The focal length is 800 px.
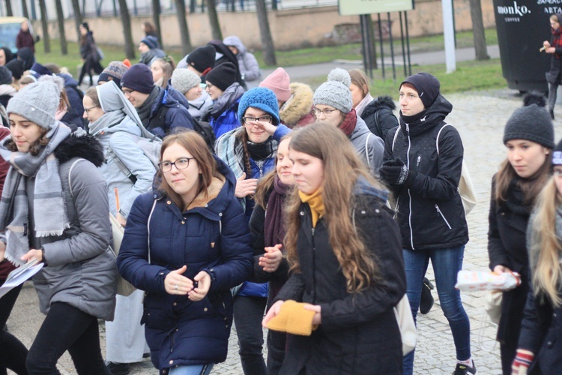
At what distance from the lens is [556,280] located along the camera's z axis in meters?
3.19

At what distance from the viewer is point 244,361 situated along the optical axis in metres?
4.66

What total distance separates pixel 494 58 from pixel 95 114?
2035cm

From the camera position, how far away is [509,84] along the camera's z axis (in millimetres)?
17188

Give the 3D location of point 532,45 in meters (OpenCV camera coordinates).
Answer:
(5.14, -2.90, 16.25)

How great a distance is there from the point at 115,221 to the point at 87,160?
1.76ft

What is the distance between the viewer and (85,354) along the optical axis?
4.59 m

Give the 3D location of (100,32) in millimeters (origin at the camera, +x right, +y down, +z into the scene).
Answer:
(-10573, -9078, 46656)

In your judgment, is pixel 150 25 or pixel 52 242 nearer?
pixel 52 242

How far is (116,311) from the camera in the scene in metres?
5.97

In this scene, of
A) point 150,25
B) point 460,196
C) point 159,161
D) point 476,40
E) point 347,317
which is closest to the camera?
point 347,317

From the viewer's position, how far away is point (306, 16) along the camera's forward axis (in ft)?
109

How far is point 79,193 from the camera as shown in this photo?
4395 mm

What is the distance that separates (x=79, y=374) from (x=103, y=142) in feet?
6.49

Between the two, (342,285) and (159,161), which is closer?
(342,285)

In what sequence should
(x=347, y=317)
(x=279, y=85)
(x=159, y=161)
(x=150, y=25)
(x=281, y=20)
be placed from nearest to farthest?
(x=347, y=317), (x=159, y=161), (x=279, y=85), (x=150, y=25), (x=281, y=20)

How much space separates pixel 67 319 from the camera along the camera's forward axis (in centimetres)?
427

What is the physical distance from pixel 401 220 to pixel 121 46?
40.2m

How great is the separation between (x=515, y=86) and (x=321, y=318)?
1472cm

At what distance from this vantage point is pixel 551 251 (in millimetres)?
3221

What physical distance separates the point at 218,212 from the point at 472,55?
23258 mm

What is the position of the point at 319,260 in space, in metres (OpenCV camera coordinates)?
(0.16, 0.31, 3.38)

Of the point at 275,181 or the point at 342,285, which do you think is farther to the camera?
the point at 275,181
